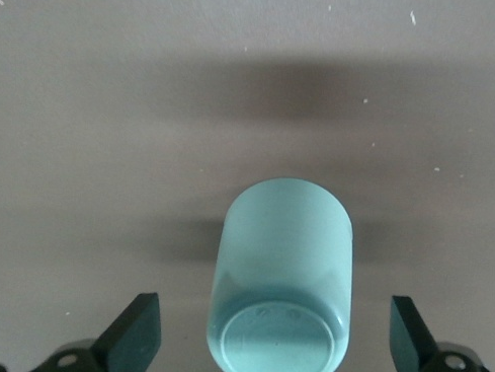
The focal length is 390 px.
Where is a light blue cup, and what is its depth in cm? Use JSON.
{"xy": [278, 320], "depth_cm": 14.1}
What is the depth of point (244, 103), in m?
0.20
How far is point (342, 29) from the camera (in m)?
0.19
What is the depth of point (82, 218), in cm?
22.3
